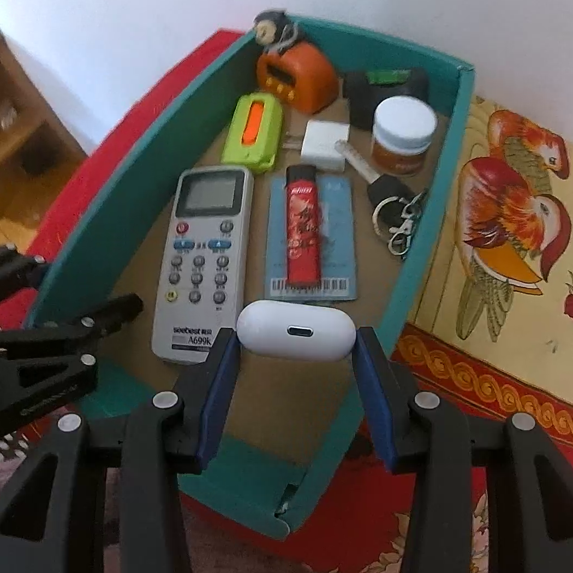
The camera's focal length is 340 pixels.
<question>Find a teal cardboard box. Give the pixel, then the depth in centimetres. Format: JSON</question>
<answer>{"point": [429, 233], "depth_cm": 14.3}</answer>
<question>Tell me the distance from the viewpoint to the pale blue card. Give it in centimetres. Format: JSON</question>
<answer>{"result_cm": 19.8}</answer>
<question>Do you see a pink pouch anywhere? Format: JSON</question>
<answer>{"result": false}</answer>
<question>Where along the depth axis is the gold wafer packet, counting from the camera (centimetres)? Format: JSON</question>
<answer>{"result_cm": null}</answer>
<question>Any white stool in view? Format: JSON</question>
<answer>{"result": false}</answer>
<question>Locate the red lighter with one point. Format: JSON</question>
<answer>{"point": [302, 225]}</answer>
